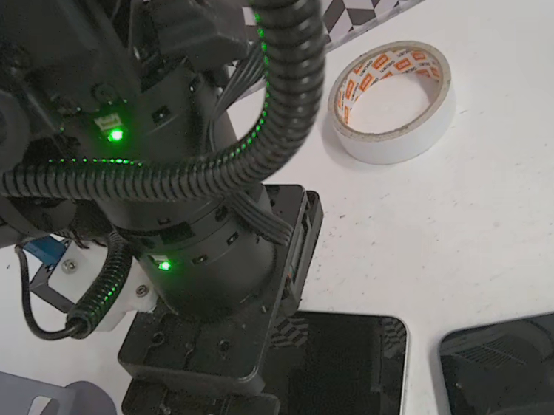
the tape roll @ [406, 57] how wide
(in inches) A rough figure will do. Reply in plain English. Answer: The estimated width of the tape roll @ [406, 57] is 3 inches.
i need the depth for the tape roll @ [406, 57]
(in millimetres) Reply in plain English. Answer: The camera is separated from the tape roll @ [406, 57] by 365 millimetres.
